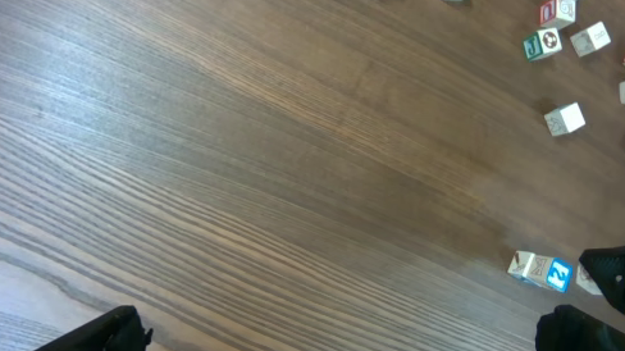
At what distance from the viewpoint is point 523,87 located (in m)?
0.511

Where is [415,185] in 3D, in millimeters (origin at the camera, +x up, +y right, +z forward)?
(-11, 118, 467)

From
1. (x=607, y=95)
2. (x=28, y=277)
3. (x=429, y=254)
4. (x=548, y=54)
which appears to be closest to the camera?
(x=28, y=277)

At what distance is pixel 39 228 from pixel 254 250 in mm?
191

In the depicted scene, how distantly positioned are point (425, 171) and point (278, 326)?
0.233 meters

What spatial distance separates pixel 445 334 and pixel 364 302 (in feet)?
0.345

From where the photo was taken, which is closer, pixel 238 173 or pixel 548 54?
pixel 238 173

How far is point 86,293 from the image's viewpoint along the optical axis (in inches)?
15.43

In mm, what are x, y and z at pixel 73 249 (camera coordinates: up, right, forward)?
(-67, -215, 393)

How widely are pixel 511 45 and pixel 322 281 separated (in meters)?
0.379

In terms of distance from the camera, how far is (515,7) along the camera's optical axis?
0.521 m

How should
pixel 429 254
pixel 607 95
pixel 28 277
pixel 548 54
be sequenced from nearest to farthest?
pixel 28 277
pixel 429 254
pixel 548 54
pixel 607 95

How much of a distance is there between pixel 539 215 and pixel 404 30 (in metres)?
0.285

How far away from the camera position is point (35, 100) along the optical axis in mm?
399

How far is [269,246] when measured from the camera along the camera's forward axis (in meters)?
0.428

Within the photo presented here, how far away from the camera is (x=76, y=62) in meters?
0.409

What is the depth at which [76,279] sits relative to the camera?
0.391m

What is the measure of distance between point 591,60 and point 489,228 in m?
0.286

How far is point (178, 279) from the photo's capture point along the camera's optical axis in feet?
1.339

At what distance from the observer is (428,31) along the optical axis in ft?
1.609

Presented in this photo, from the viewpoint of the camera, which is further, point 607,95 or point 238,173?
point 607,95

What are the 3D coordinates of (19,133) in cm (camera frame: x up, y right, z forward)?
(3.7, -26.1, 39.4)

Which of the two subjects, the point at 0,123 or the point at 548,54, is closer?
the point at 0,123
